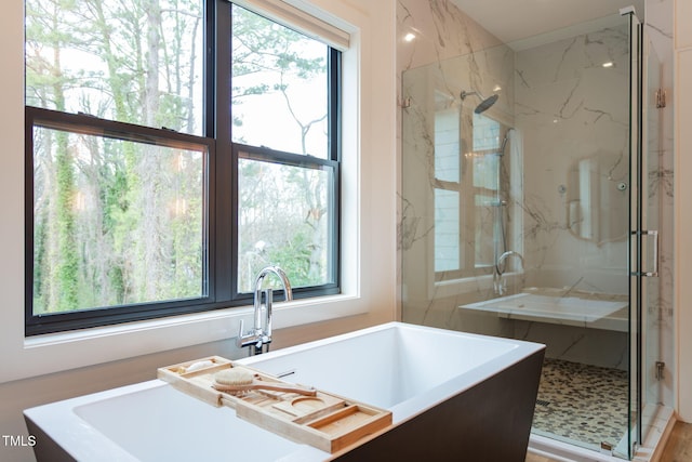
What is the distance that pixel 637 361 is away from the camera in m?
2.29

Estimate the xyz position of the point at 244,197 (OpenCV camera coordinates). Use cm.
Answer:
(-52, -17, 234)

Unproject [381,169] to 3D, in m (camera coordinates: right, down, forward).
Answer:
(0.23, -0.41, 3.01)

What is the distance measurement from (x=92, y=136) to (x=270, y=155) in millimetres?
895

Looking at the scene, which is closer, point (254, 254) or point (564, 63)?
point (254, 254)

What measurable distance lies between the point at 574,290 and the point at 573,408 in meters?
0.69

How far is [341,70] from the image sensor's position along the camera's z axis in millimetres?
2936

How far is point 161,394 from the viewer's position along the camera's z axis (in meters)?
1.45

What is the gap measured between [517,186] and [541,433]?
1.49 meters

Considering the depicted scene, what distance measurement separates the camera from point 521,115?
117 inches

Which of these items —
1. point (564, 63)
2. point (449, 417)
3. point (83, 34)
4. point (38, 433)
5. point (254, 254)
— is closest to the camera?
point (38, 433)

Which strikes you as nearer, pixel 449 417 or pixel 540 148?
pixel 449 417

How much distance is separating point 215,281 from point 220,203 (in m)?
0.37

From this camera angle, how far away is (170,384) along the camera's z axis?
146 cm

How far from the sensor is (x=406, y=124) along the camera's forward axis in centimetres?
307

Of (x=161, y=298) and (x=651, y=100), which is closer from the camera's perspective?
(x=161, y=298)

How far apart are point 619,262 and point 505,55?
5.16 feet

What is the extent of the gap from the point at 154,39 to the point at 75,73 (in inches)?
15.5

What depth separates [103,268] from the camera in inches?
71.6

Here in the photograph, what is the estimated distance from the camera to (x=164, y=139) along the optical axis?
2.01 m

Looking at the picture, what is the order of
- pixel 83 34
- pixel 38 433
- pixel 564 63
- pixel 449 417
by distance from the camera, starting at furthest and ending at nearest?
pixel 564 63
pixel 83 34
pixel 449 417
pixel 38 433

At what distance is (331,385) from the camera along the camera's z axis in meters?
2.05

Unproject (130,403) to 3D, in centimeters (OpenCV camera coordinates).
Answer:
(-65, 52, 138)
